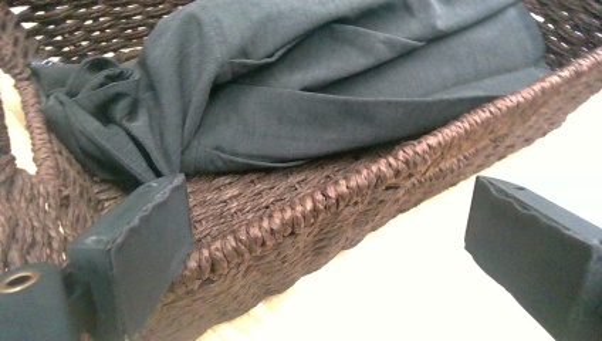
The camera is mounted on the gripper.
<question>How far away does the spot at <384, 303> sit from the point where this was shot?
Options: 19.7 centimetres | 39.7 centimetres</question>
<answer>19.7 centimetres</answer>
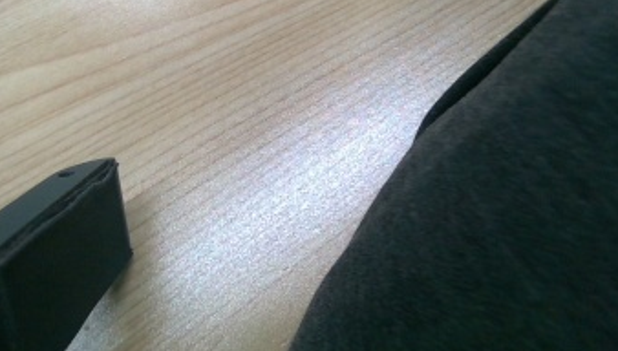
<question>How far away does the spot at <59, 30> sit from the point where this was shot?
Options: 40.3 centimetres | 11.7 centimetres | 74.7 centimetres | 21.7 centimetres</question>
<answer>11.7 centimetres</answer>
